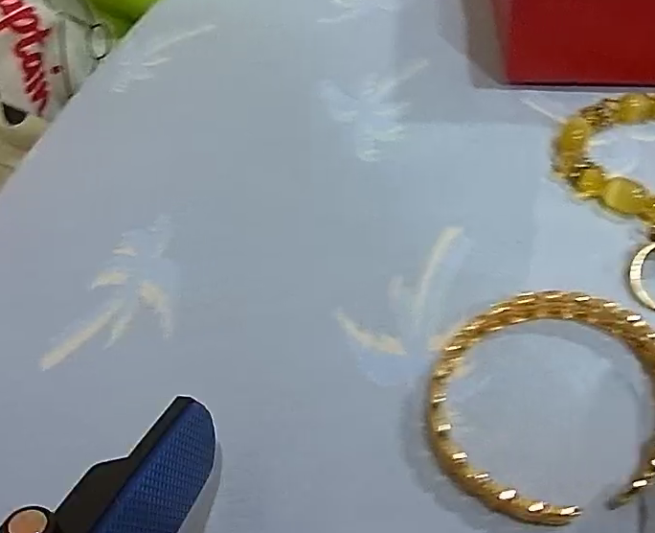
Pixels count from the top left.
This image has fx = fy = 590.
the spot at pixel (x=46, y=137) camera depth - 21.4 centimeters
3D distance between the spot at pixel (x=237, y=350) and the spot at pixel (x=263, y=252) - 3.0 centimeters
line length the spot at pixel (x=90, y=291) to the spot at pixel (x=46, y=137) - 8.6 centimeters
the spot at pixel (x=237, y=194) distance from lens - 18.1 centimeters
